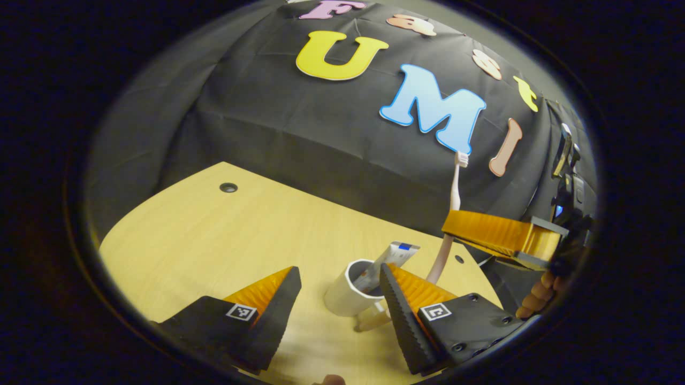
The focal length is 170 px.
Q1. Given 9 centimetres, is the white cup at 342,293 nearer the camera than that? (yes/no)
A1. No.

Q2. Is the surface at 485,191 or the surface at 449,100 the nearer one?
A2. The surface at 449,100.

Q3. Determine whether the surface at 319,113 or the surface at 276,166 is closer to the camera.
A3. The surface at 319,113.

Q4. What's the camera depth reading for the surface at 215,112? A rough figure will do. Don't use digits.
A4. Fifty-one centimetres.

Q5. Which one is more in the foreground, the surface at 251,274 or the surface at 326,213?
A5. The surface at 251,274.

